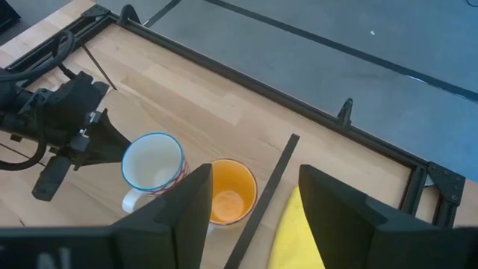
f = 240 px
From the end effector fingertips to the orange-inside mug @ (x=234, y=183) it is 26.9 centimeters.
